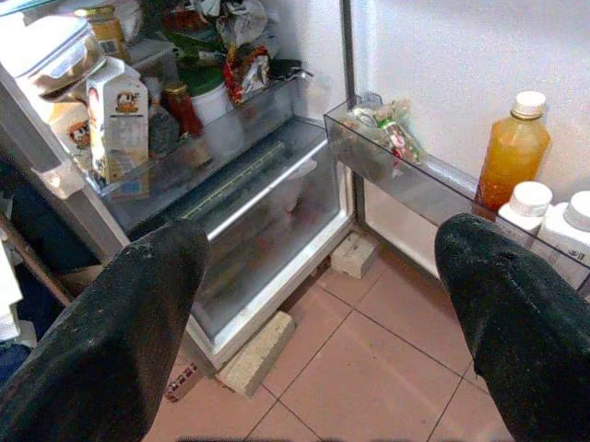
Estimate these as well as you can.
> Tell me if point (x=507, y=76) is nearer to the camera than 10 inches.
no
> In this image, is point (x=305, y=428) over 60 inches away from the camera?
no
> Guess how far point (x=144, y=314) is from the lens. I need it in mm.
About 66 millimetres.
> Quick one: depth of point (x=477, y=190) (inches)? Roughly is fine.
Roughly 20 inches.
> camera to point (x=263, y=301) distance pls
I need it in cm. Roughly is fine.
About 87 centimetres.
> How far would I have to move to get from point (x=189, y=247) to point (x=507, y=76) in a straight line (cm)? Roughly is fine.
Approximately 51 centimetres.
